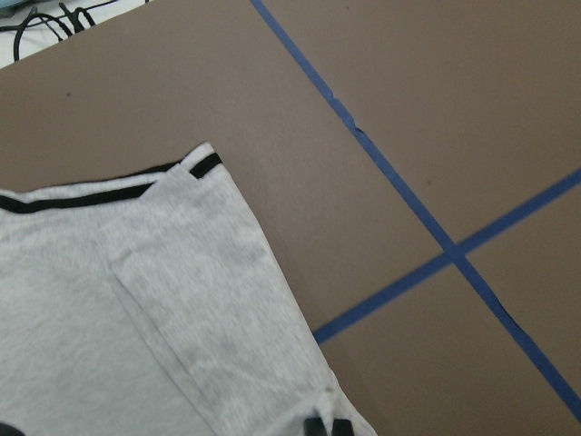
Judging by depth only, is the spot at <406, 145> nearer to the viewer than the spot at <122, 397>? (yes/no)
no
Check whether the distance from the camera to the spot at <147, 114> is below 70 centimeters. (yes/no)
yes
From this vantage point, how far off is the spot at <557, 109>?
approx. 35.9 centimeters
